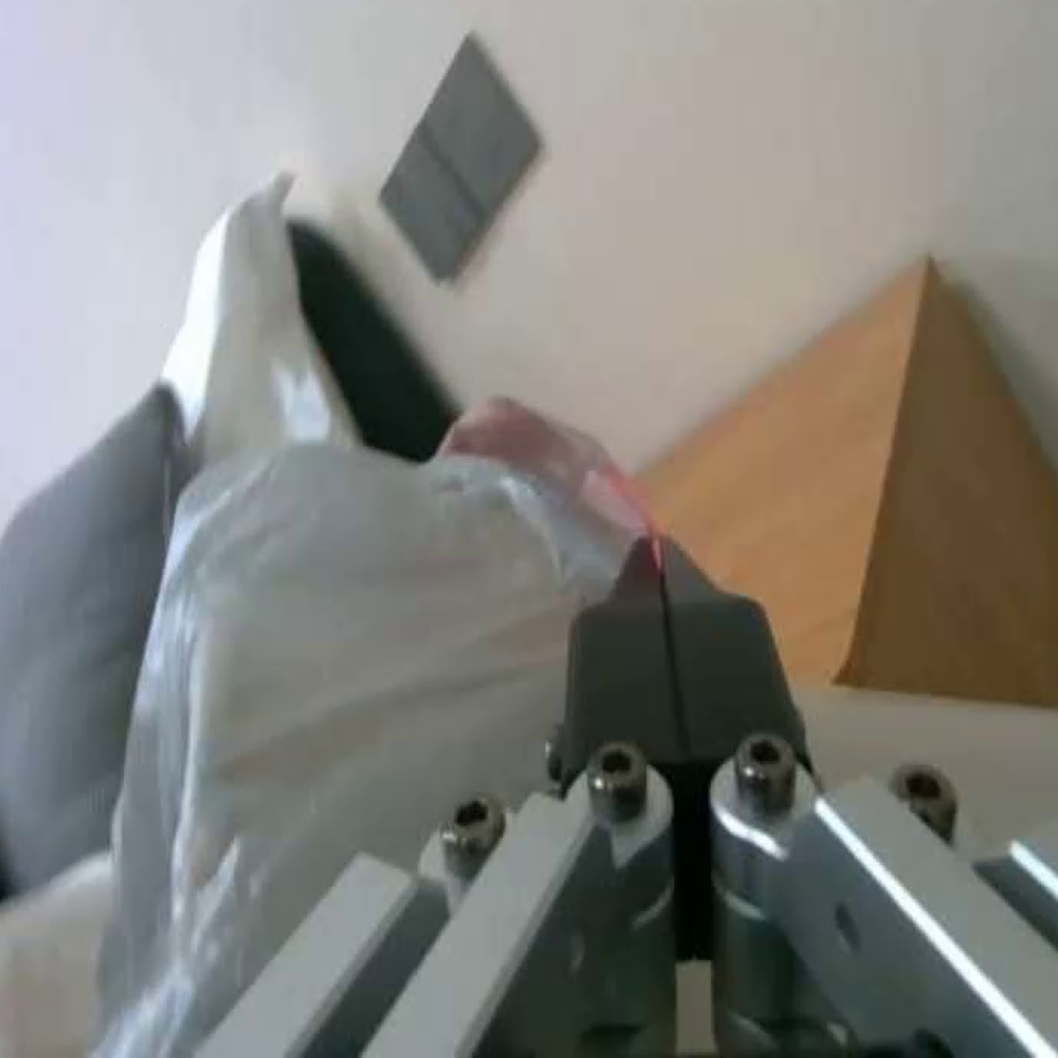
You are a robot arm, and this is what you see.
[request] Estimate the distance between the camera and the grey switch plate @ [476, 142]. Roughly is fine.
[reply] I'd say 67 cm.
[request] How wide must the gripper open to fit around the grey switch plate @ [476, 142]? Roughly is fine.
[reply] My estimate is 10 cm.
